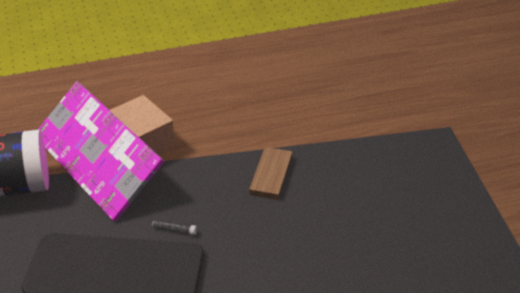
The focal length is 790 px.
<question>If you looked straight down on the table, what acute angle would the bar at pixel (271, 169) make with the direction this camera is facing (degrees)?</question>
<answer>14</answer>
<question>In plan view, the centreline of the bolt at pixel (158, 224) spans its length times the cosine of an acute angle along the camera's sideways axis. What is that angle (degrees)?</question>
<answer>13</answer>
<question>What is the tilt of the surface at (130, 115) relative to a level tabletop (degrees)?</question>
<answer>0</answer>
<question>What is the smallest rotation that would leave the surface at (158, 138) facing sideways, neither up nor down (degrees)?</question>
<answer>0</answer>
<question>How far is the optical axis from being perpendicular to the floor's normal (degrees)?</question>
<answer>41</answer>
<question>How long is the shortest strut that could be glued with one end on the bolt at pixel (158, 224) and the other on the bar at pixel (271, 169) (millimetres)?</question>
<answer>69</answer>
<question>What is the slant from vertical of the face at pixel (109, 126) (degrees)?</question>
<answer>54</answer>
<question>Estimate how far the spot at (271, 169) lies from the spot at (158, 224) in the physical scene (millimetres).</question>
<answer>132</answer>
